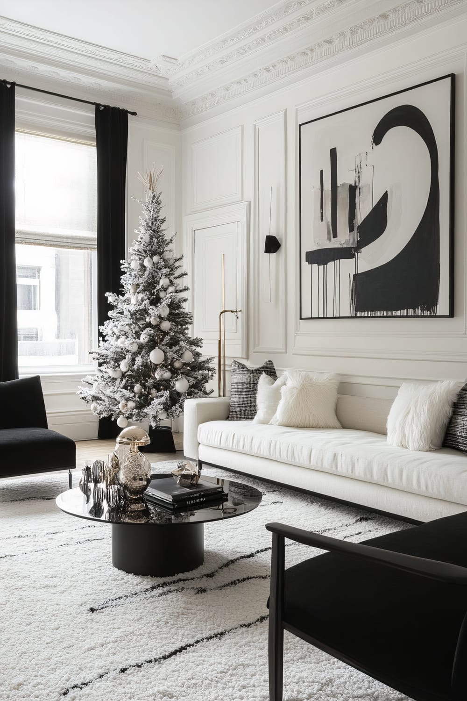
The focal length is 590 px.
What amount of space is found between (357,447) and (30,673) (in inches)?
87.4

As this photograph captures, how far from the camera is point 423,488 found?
309 cm

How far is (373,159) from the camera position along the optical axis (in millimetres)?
4602

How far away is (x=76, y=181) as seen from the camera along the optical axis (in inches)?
245

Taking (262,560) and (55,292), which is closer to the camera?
(262,560)

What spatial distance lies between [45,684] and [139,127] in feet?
19.1

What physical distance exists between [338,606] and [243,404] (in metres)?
3.38

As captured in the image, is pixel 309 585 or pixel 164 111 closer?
pixel 309 585

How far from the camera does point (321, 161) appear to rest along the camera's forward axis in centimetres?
504

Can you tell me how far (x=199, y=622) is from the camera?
2.26 m

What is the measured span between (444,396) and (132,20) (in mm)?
3995

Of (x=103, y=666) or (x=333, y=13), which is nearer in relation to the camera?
(x=103, y=666)

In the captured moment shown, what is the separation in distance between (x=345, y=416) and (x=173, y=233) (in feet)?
10.7

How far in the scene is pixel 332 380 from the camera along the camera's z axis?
15.1 feet

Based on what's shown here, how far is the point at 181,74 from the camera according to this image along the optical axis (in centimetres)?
595

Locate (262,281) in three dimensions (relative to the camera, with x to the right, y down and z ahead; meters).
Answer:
(0.28, -0.66, 5.69)

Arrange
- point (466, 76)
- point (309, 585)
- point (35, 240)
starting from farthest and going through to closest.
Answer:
point (35, 240), point (466, 76), point (309, 585)

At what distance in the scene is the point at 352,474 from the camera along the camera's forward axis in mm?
3480

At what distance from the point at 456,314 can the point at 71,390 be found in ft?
12.8

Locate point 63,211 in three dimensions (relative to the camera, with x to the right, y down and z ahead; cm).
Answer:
(-176, -143, 615)

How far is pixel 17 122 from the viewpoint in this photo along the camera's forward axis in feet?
18.9

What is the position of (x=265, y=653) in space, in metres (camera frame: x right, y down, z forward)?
(0.11, 1.04, 2.04)

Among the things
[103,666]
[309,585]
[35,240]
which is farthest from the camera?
[35,240]
